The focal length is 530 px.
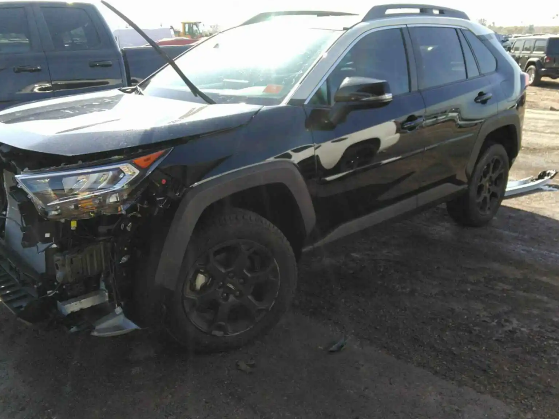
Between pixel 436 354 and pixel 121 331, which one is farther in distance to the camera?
pixel 436 354

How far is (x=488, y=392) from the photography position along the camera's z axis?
105 inches

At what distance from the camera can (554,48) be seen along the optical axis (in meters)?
18.1

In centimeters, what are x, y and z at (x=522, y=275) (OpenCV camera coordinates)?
(182, 50, 398)

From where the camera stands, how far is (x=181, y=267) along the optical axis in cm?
254

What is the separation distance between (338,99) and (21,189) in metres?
1.77

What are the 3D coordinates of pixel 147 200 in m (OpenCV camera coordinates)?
(-0.61, -0.04, 2.40)

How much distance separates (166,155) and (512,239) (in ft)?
11.4

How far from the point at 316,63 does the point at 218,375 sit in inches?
73.0

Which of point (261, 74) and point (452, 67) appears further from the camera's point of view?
point (452, 67)

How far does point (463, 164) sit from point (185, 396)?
294cm

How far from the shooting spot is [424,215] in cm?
532

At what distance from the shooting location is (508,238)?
186 inches

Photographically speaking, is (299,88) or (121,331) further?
(299,88)

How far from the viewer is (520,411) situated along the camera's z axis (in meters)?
2.55

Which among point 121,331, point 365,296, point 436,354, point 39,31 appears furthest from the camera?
point 39,31

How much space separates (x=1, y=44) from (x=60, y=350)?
3.81m

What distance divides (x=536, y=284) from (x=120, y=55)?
490cm

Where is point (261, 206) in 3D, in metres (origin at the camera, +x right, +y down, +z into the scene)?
(-0.11, -0.02, 2.99)

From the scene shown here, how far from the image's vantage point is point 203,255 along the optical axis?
2.62m

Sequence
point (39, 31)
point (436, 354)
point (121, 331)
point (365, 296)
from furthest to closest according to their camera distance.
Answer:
point (39, 31) → point (365, 296) → point (436, 354) → point (121, 331)

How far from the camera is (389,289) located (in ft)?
12.2

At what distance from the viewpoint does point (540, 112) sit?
42.2ft
